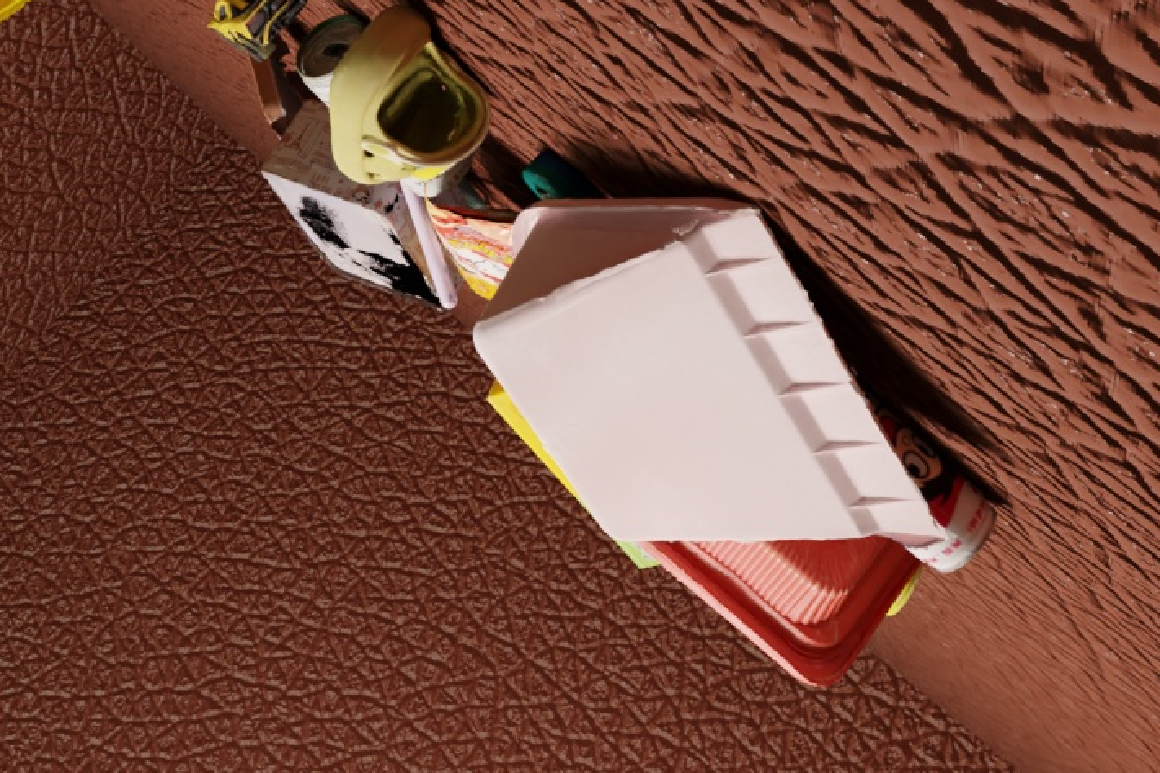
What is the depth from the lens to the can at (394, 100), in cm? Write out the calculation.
Edges: (397, 6), (397, 181)
True span parallel to the image plane ≈ 12.3 cm
Span in the image = 181 − 6 = 175 px
Focal length ≈ 1500 px
Depth = focal length × true span / span in the image = 1500 × 12.3 / 175 = 105.4 cm
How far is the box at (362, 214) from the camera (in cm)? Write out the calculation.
Edges: (332, 18), (447, 310)
True span parallel to the image plane ≈ 26.6 cm
Span in the image = √((447 − 332)² + (310 − 18)²) = 314 px
Depth = focal length × true span / span in the image = 1500 × 26.6 / 314 = 127.1 cm
